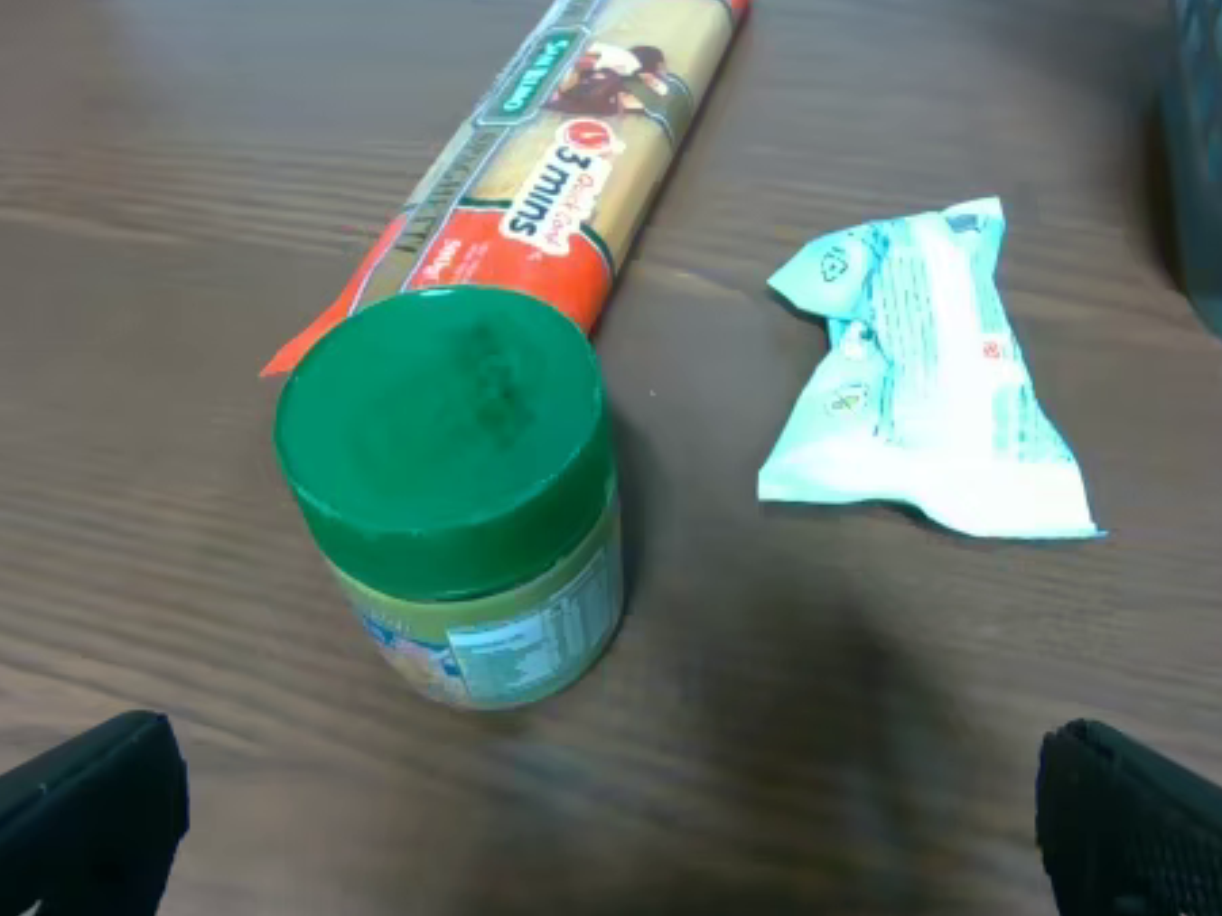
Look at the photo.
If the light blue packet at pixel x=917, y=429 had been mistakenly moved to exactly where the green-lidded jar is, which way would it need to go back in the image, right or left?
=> right
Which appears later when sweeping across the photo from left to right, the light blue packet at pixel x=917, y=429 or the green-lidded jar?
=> the light blue packet
